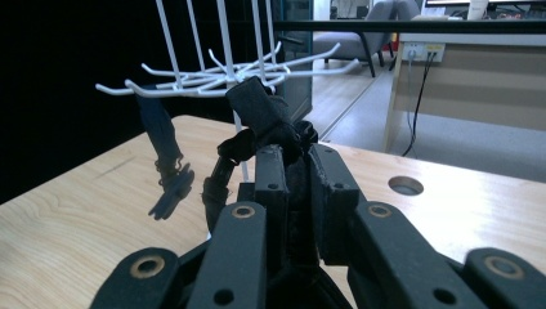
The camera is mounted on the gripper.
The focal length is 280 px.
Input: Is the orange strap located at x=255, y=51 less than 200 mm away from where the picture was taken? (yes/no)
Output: No orange strap in view
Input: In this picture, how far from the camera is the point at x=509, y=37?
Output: Around 1112 mm
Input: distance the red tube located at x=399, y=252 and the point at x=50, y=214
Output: No red tube in view
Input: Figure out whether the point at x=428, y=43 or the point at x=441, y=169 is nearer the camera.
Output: The point at x=441, y=169
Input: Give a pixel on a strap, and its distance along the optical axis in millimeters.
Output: x=260, y=121, 114 mm
